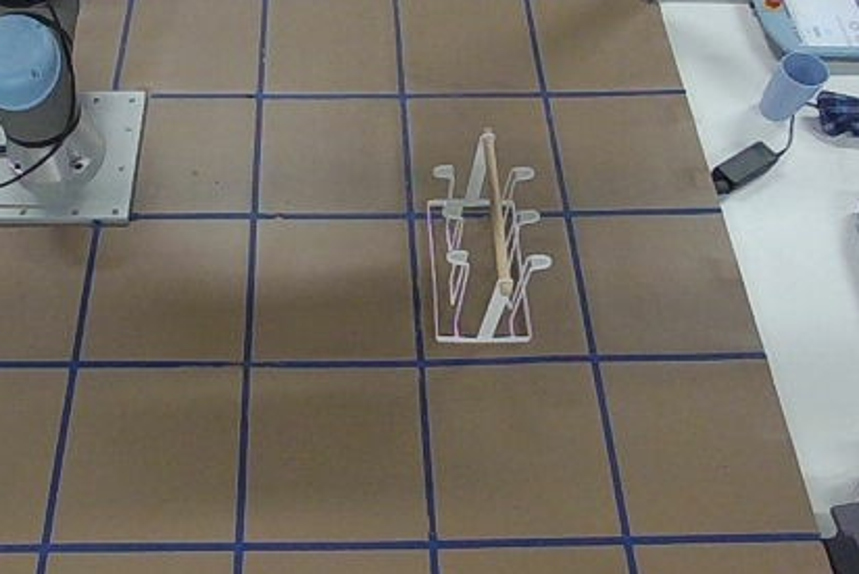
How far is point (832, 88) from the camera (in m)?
1.388
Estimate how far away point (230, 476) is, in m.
0.983
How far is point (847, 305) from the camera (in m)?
1.183
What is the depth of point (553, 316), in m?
1.094
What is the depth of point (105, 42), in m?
1.364
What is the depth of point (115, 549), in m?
0.942
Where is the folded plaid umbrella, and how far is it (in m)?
(845, 115), 1.326 m
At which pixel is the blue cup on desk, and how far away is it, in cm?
(799, 76), 130.9 cm
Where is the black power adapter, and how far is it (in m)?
(728, 176), 1.276 m
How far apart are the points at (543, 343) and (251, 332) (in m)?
0.410
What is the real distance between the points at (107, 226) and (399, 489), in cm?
58.0
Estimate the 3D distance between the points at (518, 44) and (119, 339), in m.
0.839
